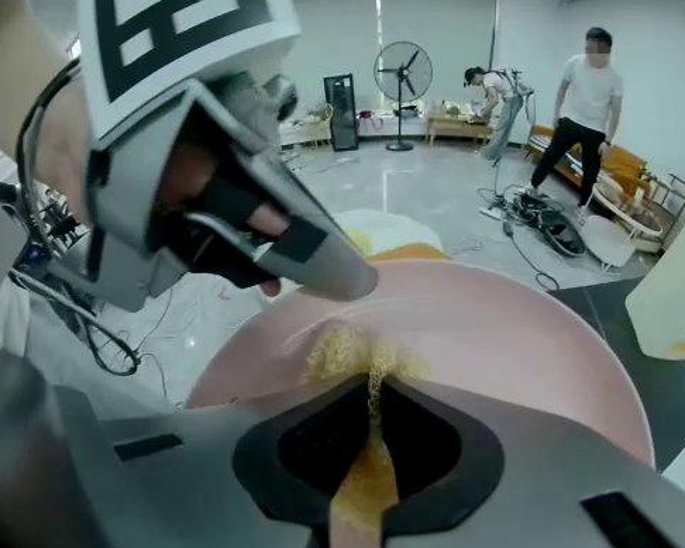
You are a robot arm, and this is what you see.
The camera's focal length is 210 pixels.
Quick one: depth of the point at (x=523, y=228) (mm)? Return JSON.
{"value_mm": 1188}
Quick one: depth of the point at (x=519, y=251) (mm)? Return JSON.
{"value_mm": 1068}
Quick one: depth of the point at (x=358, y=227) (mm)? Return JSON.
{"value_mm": 1156}
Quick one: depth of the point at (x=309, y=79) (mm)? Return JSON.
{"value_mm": 2429}
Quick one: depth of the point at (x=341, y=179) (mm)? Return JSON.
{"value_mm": 2067}
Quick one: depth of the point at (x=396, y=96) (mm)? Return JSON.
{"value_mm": 2065}
